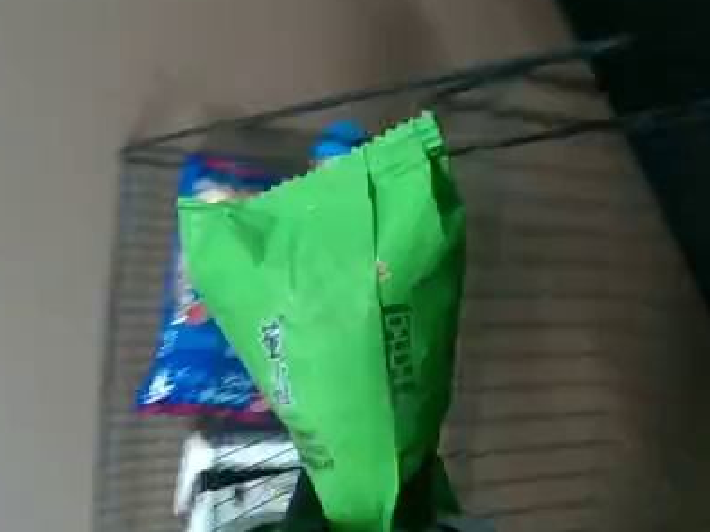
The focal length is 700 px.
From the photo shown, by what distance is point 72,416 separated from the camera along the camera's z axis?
0.546 metres

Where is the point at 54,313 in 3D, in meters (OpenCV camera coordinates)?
(-0.222, 0.035, 0.536)

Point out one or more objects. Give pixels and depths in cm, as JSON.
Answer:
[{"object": "green chips packet", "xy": [337, 340], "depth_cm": 11.7}]

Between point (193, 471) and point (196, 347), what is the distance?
0.101m

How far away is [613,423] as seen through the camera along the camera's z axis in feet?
2.469

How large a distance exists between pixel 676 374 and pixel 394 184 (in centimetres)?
77.6

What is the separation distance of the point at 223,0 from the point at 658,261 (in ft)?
1.767

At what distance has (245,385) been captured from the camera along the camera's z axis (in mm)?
543

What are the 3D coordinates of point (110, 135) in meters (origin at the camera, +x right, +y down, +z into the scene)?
(-0.186, -0.100, 0.544)

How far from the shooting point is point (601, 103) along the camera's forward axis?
2.403 ft

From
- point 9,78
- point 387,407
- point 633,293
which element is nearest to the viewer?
point 387,407

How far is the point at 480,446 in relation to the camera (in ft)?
2.250

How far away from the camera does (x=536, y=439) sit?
712 millimetres

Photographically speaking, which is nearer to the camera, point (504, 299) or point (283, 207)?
point (283, 207)

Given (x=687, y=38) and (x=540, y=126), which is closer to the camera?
(x=687, y=38)

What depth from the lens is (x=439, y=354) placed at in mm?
122

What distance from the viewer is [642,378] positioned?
0.767 metres

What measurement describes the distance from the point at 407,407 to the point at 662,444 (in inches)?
30.20
